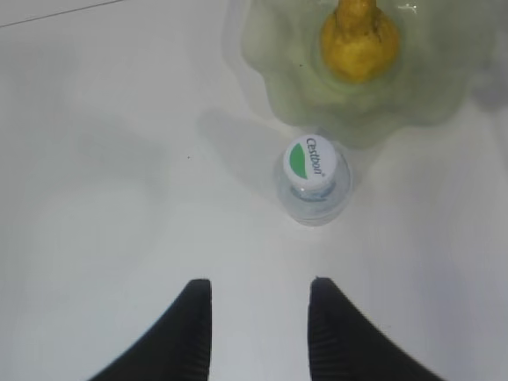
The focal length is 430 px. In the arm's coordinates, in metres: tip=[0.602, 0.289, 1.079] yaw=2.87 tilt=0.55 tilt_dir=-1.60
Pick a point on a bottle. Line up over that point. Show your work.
Bottle: pixel (314, 176)
Going straight down, the gripper lands at: (299, 278)
Error right in the picture: about 0.016 m
Error up in the picture: about 0.063 m
Picture right, in the arm's axes = (cos(yaw), sin(yaw)) = (cos(2.87), sin(2.87)) = (-0.963, 0.268)
Picture up, in the arm's axes = (-sin(yaw), cos(yaw)) = (-0.268, -0.963)
Move = error right * picture right + error up * picture up = 0.016 * (-0.963, 0.268) + 0.063 * (-0.268, -0.963) = (-0.032, -0.056) m
Target = tip + move = (0.602, 0.289) + (-0.032, -0.056) = (0.570, 0.233) m
Length of the move = sqrt((-0.032)^2 + (-0.056)^2) = 0.064 m
Lined up already (within 0.02 m)? 0.064 >= 0.02, so no
